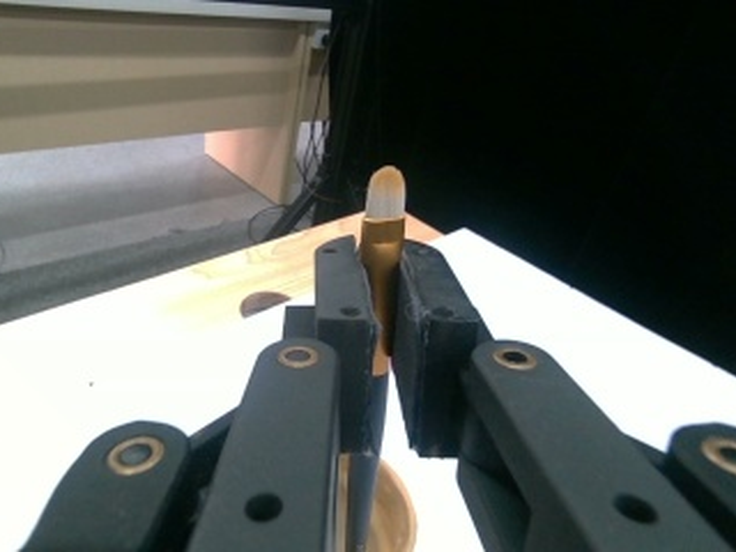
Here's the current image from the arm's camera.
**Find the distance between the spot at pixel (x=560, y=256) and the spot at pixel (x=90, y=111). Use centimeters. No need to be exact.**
about 128 centimeters

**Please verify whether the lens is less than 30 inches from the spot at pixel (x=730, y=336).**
no

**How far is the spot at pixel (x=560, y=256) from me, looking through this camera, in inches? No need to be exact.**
about 47 inches

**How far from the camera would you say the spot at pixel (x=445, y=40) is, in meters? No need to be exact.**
about 1.23 meters

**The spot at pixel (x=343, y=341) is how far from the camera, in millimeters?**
about 81 millimeters

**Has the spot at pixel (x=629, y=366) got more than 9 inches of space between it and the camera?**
yes

